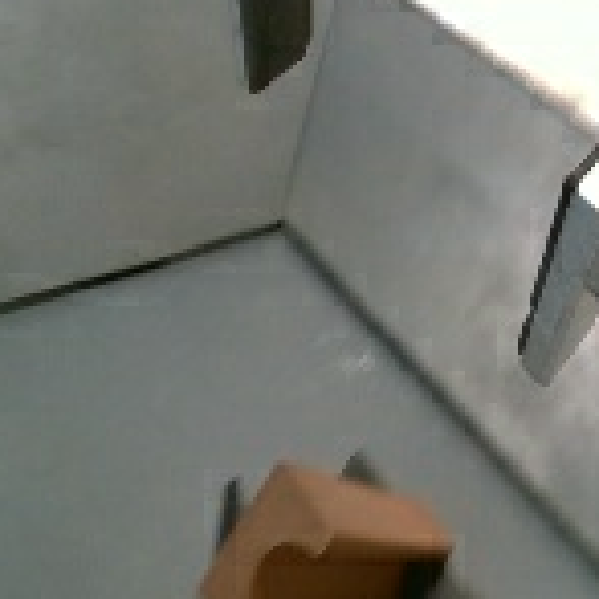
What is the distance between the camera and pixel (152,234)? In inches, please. 19.3 in, roughly.
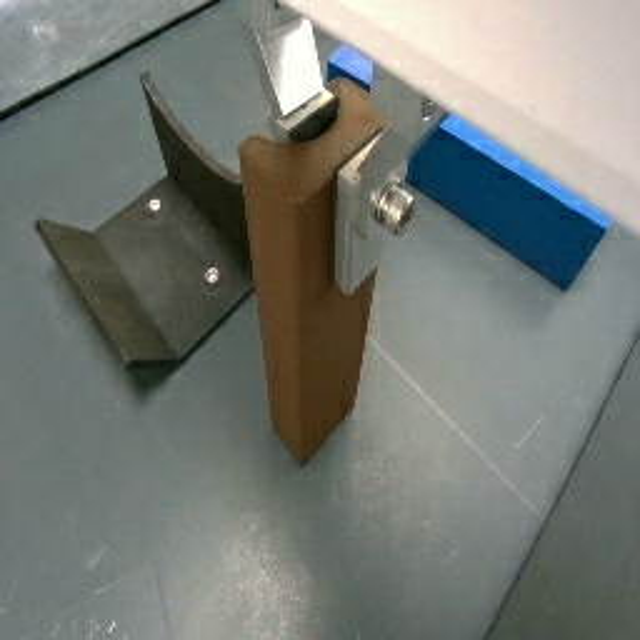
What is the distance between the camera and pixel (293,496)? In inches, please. 8.8 in, roughly.
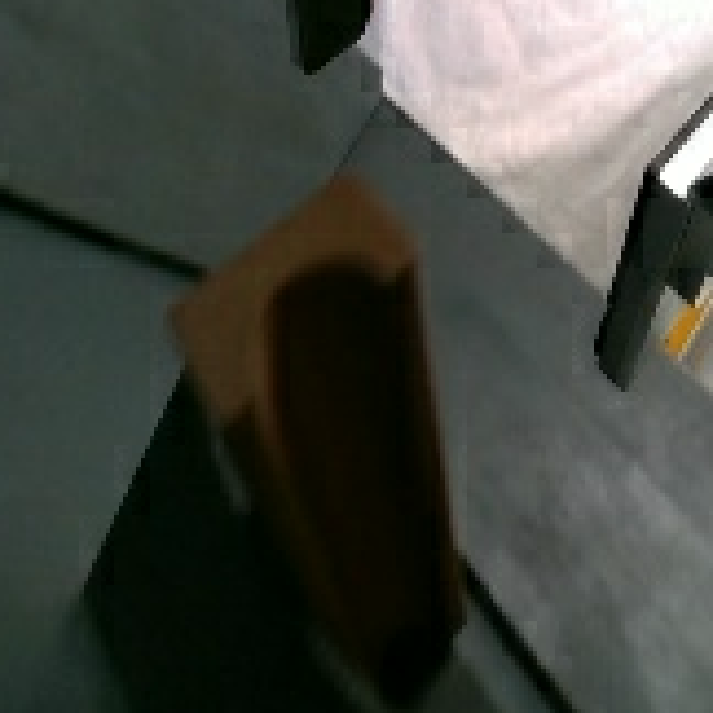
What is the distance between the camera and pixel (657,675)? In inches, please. 13.9 in, roughly.
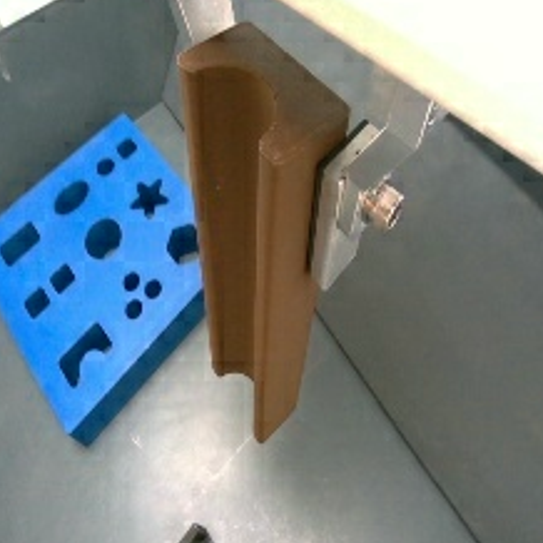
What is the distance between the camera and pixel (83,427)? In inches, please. 15.0 in, roughly.
